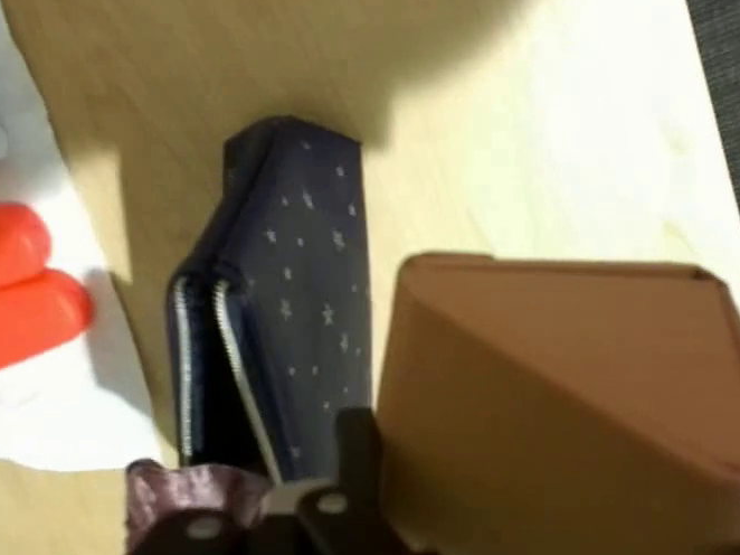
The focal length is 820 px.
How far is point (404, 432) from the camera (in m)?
0.144
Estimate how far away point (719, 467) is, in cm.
10.3
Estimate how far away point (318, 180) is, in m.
0.312
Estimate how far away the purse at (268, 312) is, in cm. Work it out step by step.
Physical span ≈ 13.4 cm
Edge pixels: (268, 119), (268, 472)
Apparent span = 472 − 119 = 353 px
Depth = focal length × physical span ÷ apparent span = 820 × 13.4 ÷ 353 = 31.1 cm
